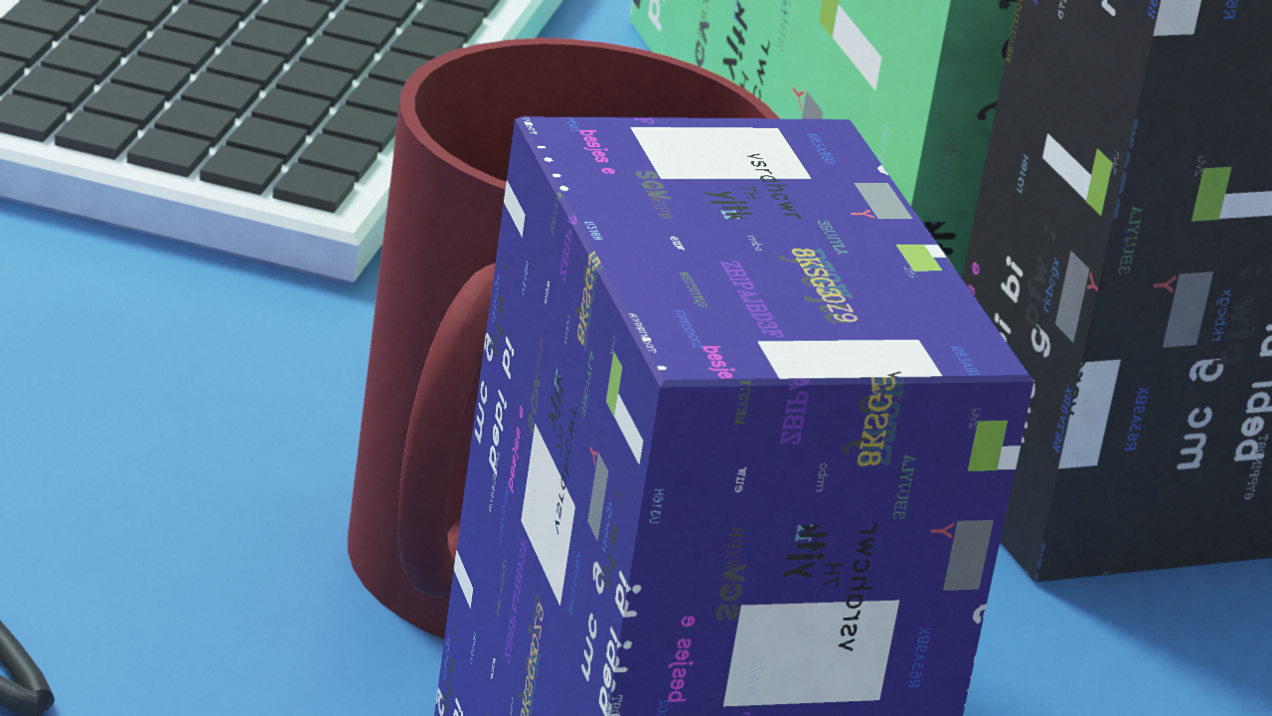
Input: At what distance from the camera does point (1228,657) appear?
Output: 0.860 m
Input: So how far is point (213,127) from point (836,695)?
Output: 0.400 m
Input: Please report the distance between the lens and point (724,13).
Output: 1.045 m
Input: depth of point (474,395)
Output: 0.795 m
